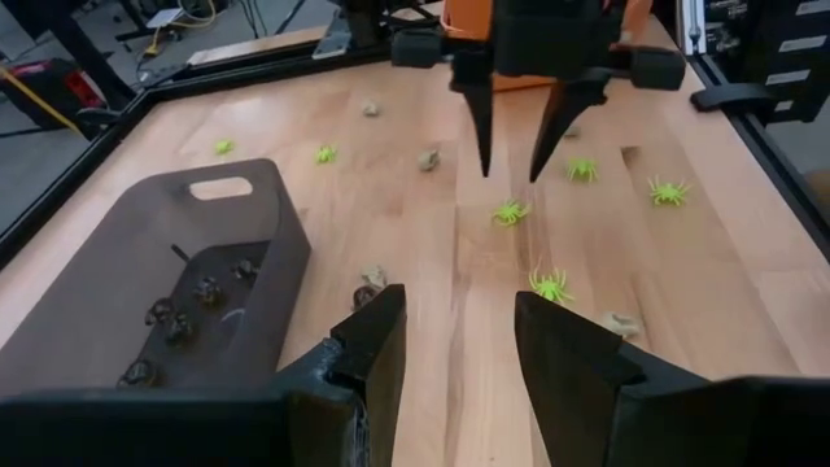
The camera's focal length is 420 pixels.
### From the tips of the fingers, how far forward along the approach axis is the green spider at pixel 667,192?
around 21.1 centimeters

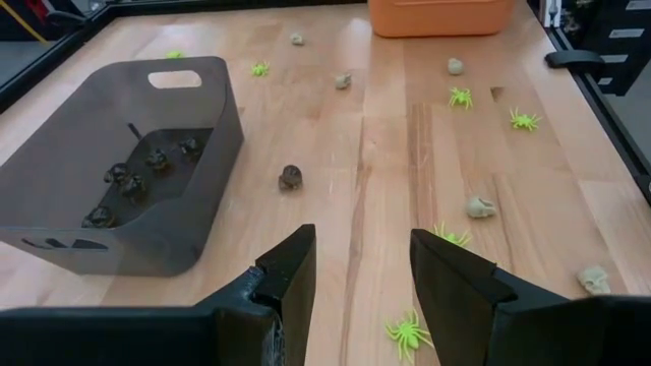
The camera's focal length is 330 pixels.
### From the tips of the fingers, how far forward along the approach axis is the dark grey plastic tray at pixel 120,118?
around 25.1 centimeters

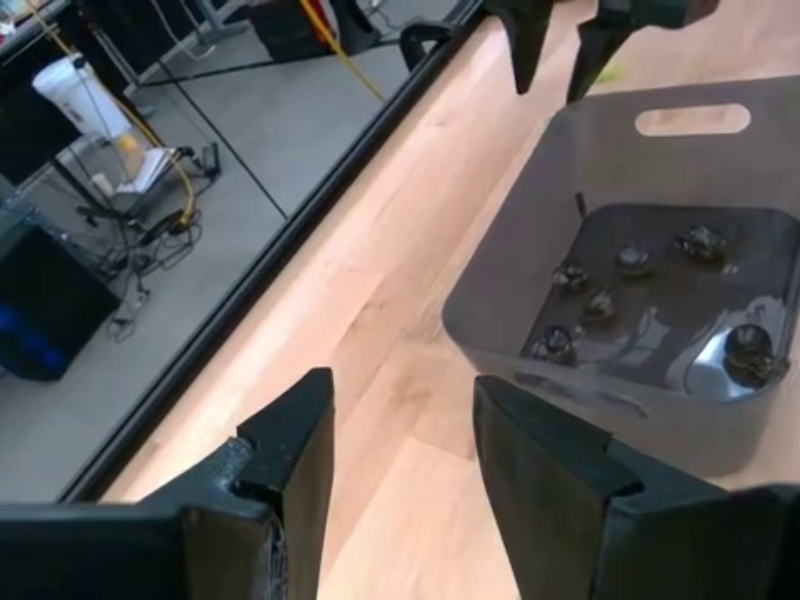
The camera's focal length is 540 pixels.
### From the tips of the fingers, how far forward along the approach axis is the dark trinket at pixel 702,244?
around 20.5 centimeters

